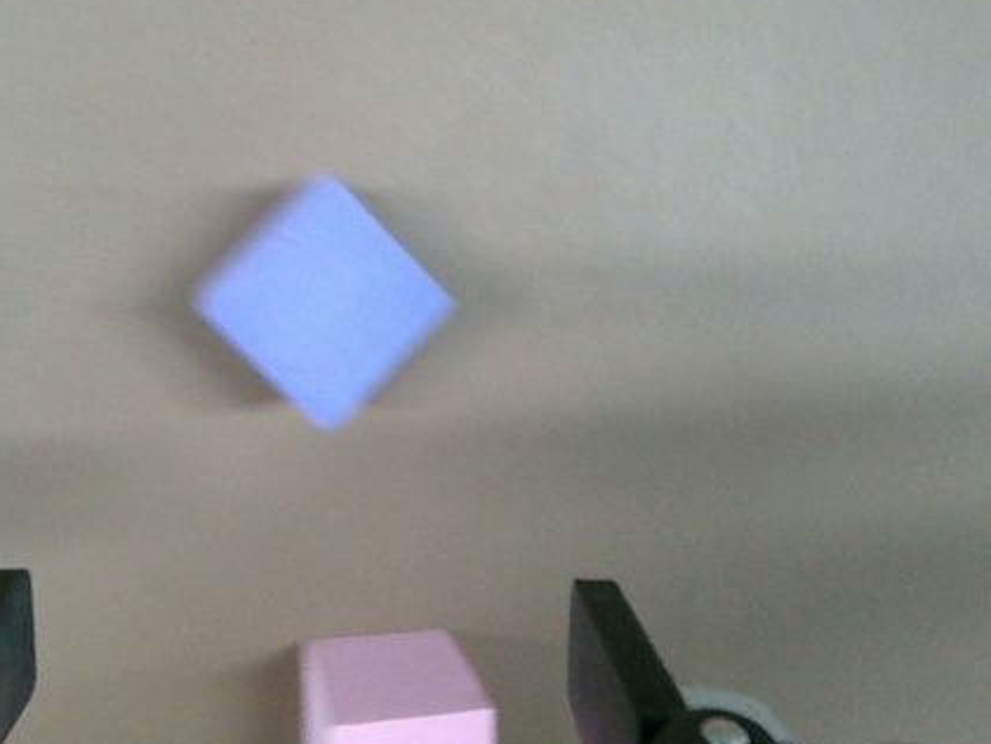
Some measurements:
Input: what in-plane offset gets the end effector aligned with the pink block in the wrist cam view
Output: right by 2.3 cm / down by 10.8 cm
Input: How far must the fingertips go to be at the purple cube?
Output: 14.2 cm
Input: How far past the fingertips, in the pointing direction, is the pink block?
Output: 14.1 cm
